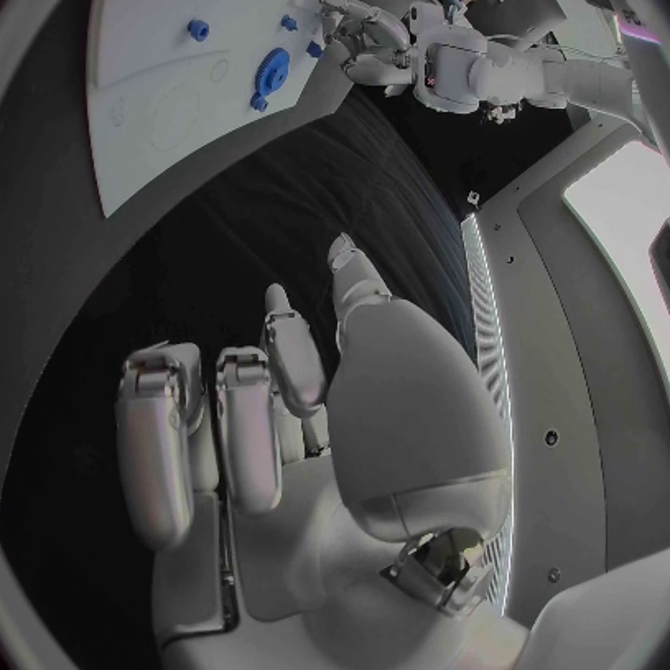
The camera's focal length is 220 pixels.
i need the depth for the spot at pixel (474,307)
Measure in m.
~1.92 meters.

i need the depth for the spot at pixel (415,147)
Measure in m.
~2.54 meters.

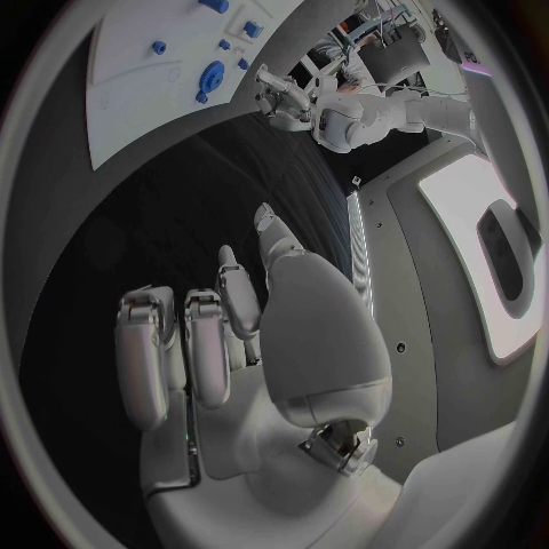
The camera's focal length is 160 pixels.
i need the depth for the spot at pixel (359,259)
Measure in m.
~1.90 meters.

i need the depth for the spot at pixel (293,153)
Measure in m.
~1.58 meters.

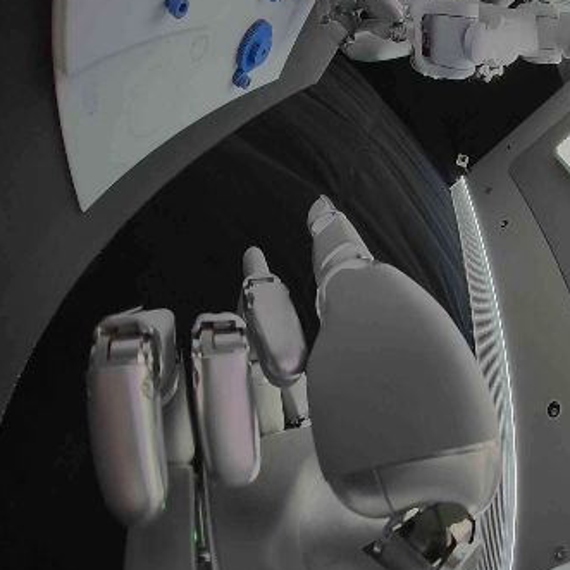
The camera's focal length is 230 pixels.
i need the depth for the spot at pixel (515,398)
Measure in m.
~0.86 meters.

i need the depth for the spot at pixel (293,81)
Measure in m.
~0.49 meters.

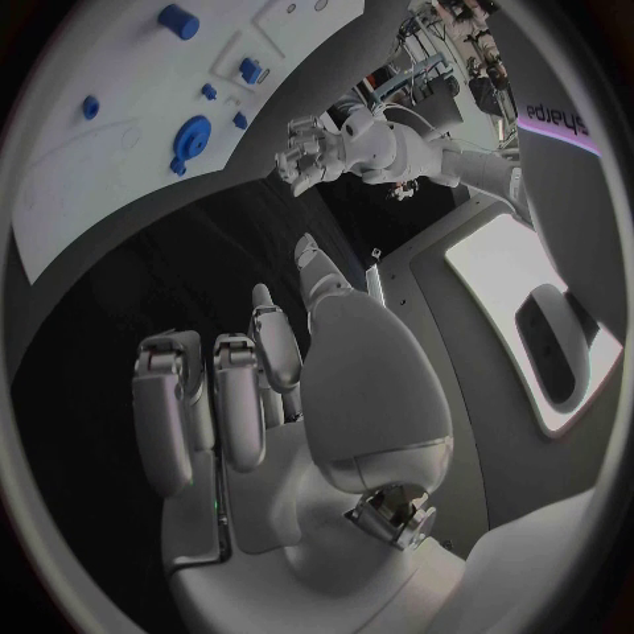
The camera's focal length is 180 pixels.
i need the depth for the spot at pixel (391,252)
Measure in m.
~3.27 meters.

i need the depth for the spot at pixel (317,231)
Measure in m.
~1.93 meters.

